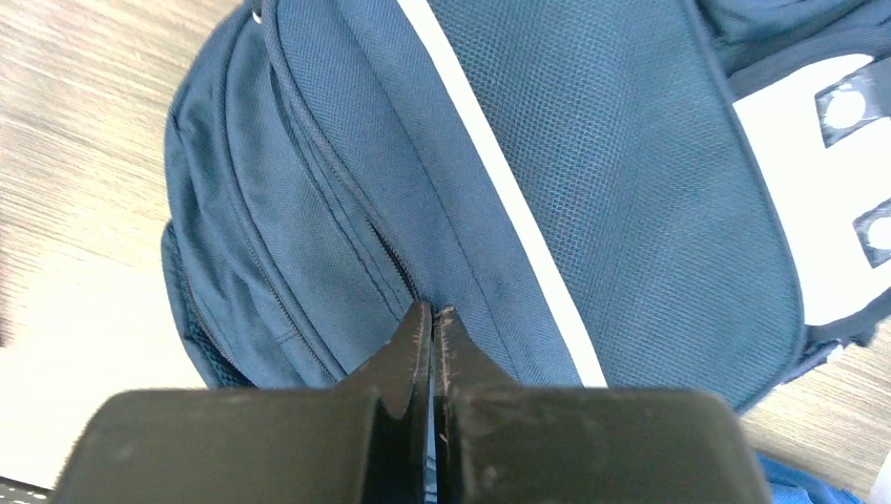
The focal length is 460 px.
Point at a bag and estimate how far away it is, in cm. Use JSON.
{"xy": [477, 156], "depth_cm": 15.3}
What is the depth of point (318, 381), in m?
0.201
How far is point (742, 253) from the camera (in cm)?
18.6
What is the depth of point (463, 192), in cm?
15.7
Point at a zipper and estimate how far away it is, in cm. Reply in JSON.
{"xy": [397, 261], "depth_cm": 16.3}
